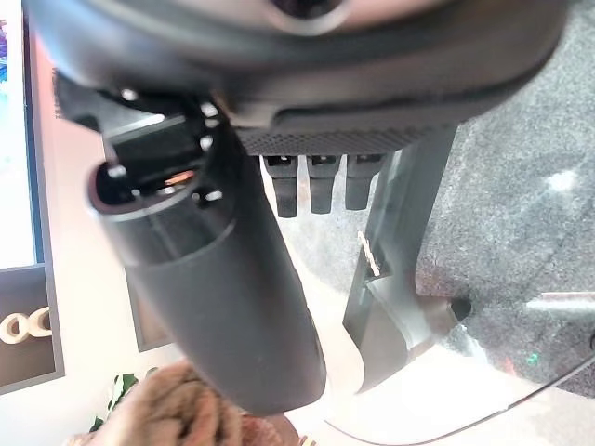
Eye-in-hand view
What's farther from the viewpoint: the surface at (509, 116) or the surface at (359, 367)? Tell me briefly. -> The surface at (509, 116), by depth.
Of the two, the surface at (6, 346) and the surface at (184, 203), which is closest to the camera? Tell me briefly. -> The nearer one is the surface at (184, 203).
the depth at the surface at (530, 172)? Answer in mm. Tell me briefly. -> Approximately 512mm.
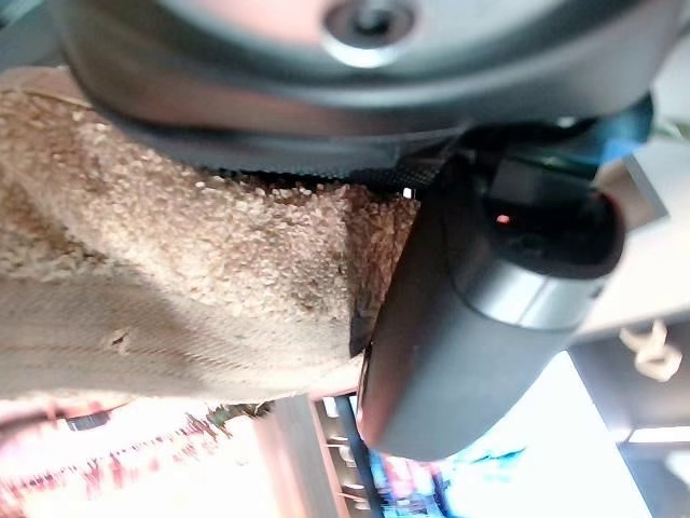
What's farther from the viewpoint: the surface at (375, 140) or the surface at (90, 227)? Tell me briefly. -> The surface at (90, 227), by depth.
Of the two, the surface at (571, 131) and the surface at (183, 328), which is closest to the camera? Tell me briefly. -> The nearer one is the surface at (571, 131).
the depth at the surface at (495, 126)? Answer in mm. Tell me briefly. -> Approximately 56mm.
